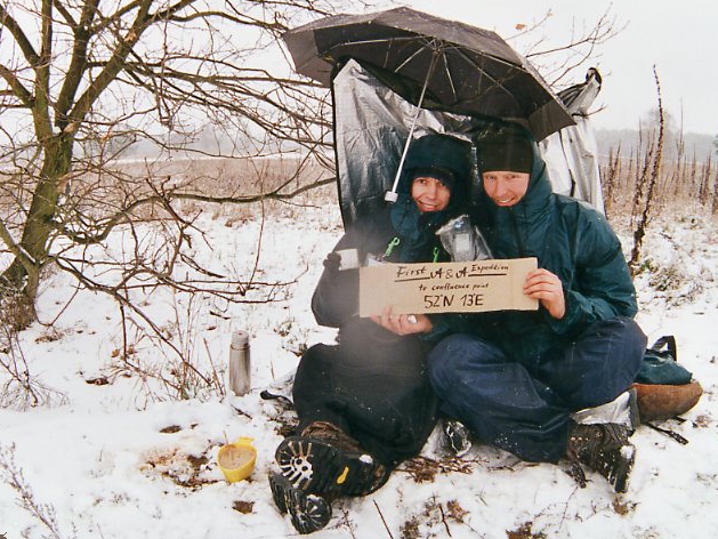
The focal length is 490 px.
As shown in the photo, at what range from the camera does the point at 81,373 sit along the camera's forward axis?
13.5 feet

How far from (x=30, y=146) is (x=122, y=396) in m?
1.88

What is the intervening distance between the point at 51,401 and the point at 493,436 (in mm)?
3068

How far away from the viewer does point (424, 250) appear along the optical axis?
2606 mm

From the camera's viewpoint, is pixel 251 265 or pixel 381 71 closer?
pixel 381 71

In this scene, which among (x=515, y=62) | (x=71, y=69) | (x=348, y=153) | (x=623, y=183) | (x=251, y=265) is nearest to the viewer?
(x=515, y=62)

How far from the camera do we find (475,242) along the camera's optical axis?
250cm

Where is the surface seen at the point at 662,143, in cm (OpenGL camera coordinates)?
(311, 129, -504)

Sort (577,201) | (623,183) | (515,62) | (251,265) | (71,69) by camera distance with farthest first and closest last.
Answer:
(623,183), (251,265), (71,69), (577,201), (515,62)

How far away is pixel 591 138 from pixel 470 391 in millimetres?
1610

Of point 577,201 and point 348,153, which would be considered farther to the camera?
point 348,153

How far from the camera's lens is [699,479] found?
2.24 metres

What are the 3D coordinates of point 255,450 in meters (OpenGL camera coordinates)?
(-0.49, -0.86, -2.33)

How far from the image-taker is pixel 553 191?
264 centimetres

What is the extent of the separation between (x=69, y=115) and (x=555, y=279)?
3.78m

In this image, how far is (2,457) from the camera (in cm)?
224

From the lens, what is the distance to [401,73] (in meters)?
2.93

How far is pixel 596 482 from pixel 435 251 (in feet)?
4.24

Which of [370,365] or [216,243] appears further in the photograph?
[216,243]

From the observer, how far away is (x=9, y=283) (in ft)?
13.6

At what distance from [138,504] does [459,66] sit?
106 inches

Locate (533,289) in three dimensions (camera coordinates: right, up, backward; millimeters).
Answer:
(749, -86, -2112)

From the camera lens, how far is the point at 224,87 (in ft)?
12.9
